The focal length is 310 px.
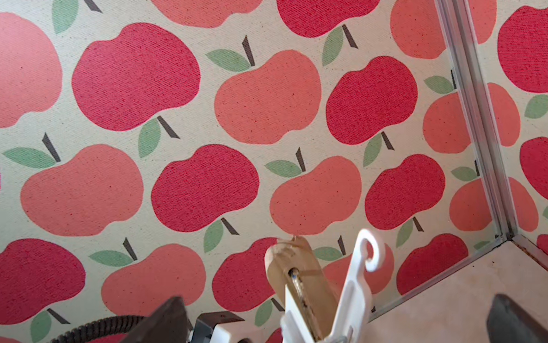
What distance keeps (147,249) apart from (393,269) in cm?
51.0

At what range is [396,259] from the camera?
0.688m

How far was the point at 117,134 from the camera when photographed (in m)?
0.569

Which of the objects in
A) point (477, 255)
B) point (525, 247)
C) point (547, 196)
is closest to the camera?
point (547, 196)

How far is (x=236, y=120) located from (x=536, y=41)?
48.8 cm

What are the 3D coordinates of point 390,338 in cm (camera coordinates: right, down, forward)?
(23.1, 30.1, 60.6)

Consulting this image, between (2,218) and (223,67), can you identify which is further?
(2,218)

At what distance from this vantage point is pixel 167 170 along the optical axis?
0.594 m

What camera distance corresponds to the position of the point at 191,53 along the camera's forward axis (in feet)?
1.712

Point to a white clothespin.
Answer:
[343,325]

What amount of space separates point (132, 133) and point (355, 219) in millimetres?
440

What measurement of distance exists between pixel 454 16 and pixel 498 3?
0.086 metres

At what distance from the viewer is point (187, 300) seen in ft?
2.277

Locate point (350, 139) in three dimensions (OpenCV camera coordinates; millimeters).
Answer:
(153, -60, 583)

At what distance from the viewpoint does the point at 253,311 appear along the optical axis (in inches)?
28.01

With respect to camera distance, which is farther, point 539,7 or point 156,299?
point 156,299

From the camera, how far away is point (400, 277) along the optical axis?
70.5 centimetres

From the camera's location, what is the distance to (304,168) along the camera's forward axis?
60.0 centimetres
